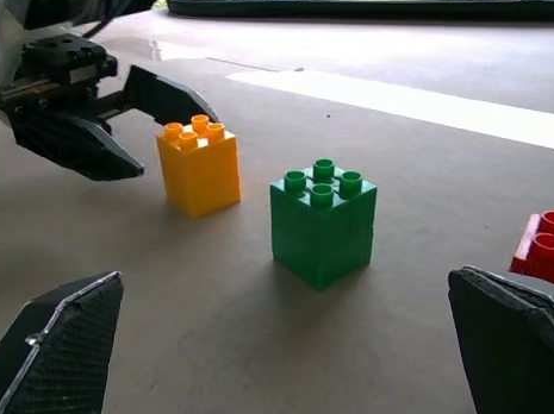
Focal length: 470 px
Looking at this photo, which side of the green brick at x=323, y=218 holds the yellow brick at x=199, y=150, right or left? left
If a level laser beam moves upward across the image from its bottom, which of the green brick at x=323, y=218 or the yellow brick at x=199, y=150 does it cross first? the green brick
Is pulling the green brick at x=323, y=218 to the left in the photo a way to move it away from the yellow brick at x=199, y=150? no
